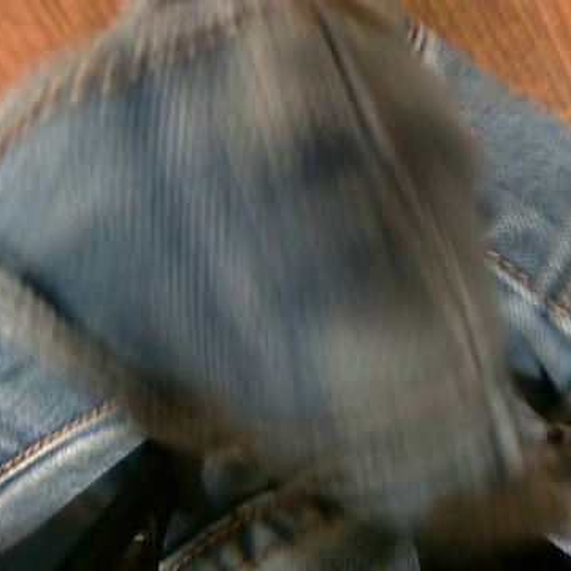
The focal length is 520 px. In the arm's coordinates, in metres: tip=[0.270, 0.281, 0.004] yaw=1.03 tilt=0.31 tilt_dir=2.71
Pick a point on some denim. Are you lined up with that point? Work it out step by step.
Denim: pixel (206, 192)
Where the gripper would land: (289, 468)
Offset right in the picture ≈ -0.016 m
Offset up in the picture ≈ 0.050 m
Picture right, in the arm's axes = (cos(yaw), sin(yaw)) = (cos(1.03), sin(1.03)) = (0.515, 0.857)
Picture up, in the arm's axes = (-sin(yaw), cos(yaw)) = (-0.857, 0.515)
Move = offset right × picture right + offset up × picture up = -0.016 × (0.515, 0.857) + 0.050 × (-0.857, 0.515) = (-0.051, 0.012) m
New position = tip + move = (0.270, 0.281) + (-0.051, 0.012) = (0.219, 0.293) m
Length of the move = √((-0.051)² + 0.012²) = 0.052 m
Lined up (within 0.02 m)? 0.052 ≥ 0.02, so no
